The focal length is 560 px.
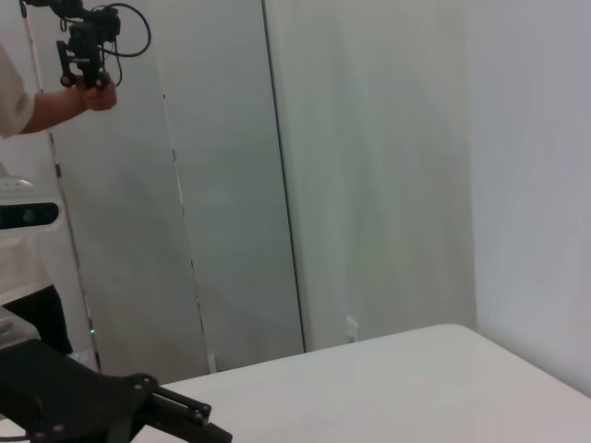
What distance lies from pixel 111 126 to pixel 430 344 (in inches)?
48.42

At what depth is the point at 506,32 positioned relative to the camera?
588 millimetres

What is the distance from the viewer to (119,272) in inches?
67.63

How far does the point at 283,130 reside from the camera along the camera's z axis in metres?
1.554

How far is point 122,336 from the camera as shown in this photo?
1759mm

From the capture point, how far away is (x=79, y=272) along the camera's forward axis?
1.717m

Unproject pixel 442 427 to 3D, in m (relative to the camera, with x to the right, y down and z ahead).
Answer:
(0.133, 0.193, 0.532)

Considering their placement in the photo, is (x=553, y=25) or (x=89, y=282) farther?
(x=89, y=282)

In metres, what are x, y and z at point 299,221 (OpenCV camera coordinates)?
(-0.006, -0.004, 1.559)

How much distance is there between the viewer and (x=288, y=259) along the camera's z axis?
1675 millimetres

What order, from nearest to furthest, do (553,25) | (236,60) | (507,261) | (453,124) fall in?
(553,25) → (507,261) → (453,124) → (236,60)

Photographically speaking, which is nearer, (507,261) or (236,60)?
(507,261)

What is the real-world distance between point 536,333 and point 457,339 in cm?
11.4

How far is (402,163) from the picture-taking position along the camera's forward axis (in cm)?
103.0

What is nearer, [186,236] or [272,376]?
[272,376]

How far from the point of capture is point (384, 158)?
108.7 cm

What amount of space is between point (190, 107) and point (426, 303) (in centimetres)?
91.4

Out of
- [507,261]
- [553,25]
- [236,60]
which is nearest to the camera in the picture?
[553,25]

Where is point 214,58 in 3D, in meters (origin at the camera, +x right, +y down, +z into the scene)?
(-0.242, -0.460, 1.565)

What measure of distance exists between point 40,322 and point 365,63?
81.1cm

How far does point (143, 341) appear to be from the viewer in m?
1.764

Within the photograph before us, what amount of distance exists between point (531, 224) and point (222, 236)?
117.7cm

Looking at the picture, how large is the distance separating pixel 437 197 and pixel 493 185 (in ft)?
0.976
